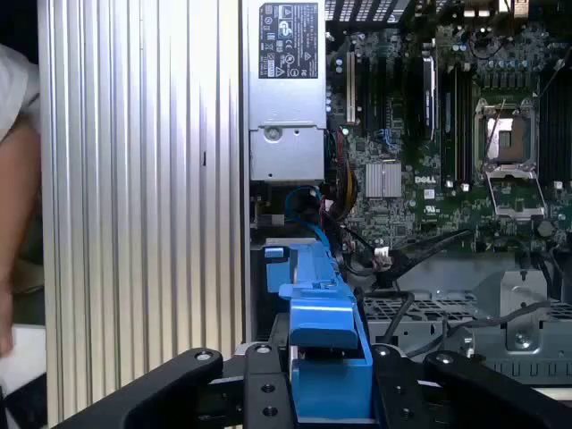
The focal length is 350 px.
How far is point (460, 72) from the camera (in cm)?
42.3
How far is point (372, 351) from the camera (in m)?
0.111
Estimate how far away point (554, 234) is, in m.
0.439
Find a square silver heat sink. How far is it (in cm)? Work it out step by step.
Position in the image: (385, 179)
Opposite edges: (365, 180), (400, 180)
Size in the image = 400 - 365 = 35 px
True size ~ 4.3 cm
Distance from the camera = focal length * true size / size in the image = 350 * 4.3 / 35 = 43.0 cm
